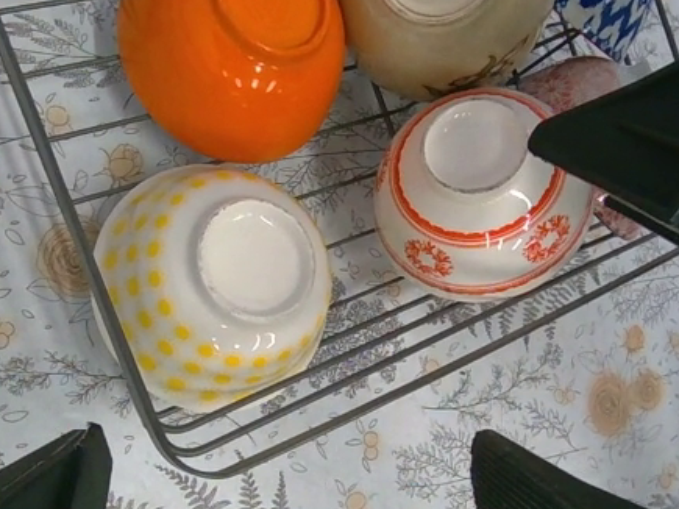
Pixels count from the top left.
Please report the distance between the fingertips and the cream-white bowl near (x=483, y=213). Tell me briefly.

It measures 198 millimetres.

The yellow-dotted bowl near (x=211, y=258) within 90 millimetres of the fingers' ends?

No

Along the approach direction, how far must the gripper still advance to reach the dish rack near (x=391, y=322)? Tell me briefly.

The dish rack near (x=391, y=322) is 190 millimetres ahead.

left or right to line up w/ the dish rack near (x=391, y=322)? Tell me briefly.

My answer: right.

